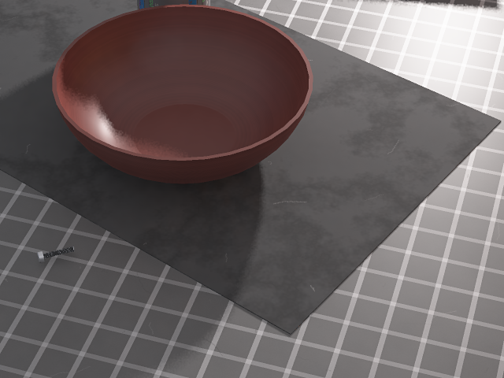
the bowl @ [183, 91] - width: 186 millimeters
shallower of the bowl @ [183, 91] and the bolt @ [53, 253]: the bolt
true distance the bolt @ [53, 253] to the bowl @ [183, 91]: 200 millimeters
